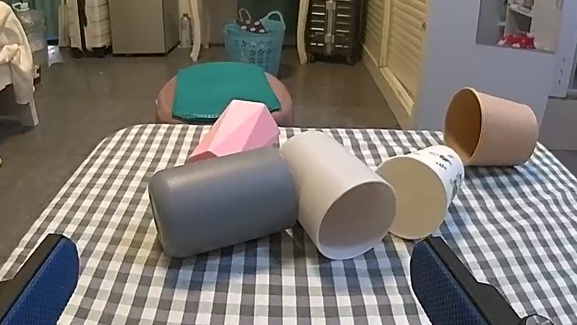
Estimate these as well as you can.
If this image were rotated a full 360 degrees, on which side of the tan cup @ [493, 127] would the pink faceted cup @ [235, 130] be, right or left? left
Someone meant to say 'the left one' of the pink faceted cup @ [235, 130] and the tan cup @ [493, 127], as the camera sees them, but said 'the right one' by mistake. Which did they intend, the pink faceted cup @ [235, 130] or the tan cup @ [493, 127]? the pink faceted cup
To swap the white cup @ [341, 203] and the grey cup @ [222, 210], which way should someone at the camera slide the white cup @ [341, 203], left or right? left
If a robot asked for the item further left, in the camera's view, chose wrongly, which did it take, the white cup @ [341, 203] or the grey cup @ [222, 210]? the white cup
